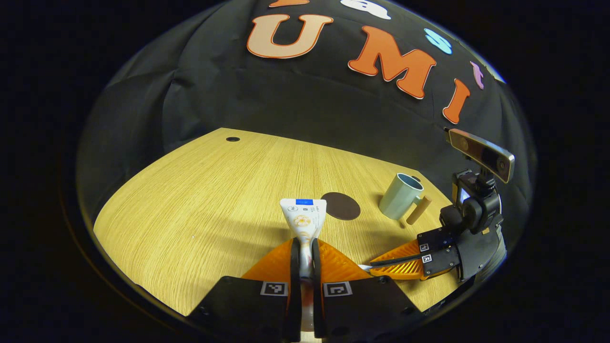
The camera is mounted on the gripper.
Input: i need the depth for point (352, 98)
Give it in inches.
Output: approximately 23.2 inches
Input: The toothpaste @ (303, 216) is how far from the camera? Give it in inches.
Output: approximately 5.1 inches
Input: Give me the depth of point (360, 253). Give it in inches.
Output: approximately 9.7 inches
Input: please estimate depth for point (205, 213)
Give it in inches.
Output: approximately 10.0 inches
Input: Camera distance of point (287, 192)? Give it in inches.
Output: approximately 15.0 inches
